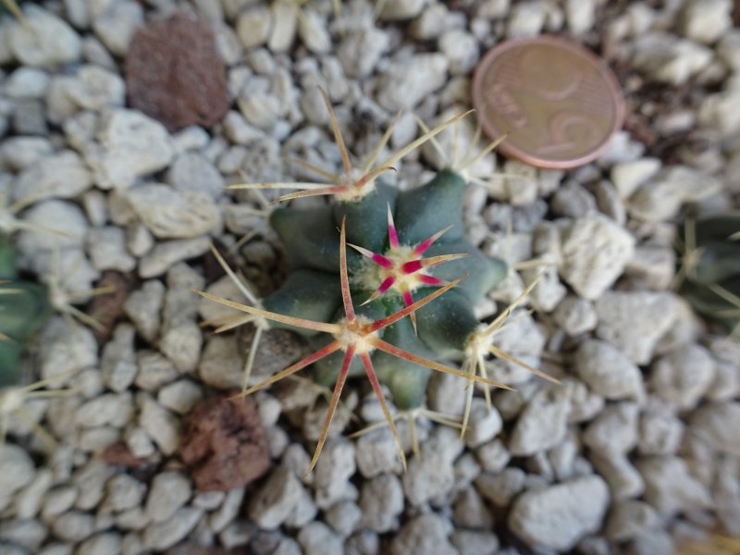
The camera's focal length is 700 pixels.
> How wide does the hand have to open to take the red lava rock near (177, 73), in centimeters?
1.3 centimeters
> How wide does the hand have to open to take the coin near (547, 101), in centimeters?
2.0 centimeters
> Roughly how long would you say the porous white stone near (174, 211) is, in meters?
0.011 meters
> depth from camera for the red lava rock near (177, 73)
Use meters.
0.083 meters
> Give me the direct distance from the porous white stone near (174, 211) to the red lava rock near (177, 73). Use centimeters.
1.7 centimeters
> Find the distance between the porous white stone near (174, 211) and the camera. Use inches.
3.1 inches
